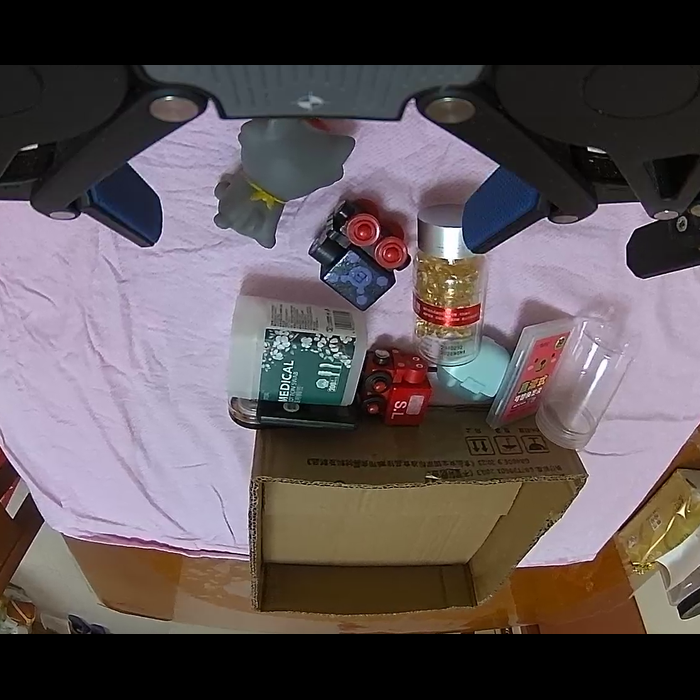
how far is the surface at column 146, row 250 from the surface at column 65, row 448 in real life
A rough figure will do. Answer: 227 millimeters
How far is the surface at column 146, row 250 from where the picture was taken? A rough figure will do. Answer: 274 millimeters
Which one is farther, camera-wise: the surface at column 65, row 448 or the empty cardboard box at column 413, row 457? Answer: the surface at column 65, row 448
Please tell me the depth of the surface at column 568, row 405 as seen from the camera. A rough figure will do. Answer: 344 millimeters
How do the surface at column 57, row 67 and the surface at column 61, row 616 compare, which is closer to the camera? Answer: the surface at column 57, row 67
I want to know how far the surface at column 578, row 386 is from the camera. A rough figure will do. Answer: 341 millimeters
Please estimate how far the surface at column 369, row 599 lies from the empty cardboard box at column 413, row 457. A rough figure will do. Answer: 242 millimeters
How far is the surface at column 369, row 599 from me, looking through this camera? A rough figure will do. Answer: 459 millimeters
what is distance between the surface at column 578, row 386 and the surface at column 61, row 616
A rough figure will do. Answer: 3608 millimeters
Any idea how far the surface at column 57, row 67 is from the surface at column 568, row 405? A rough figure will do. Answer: 377 millimeters
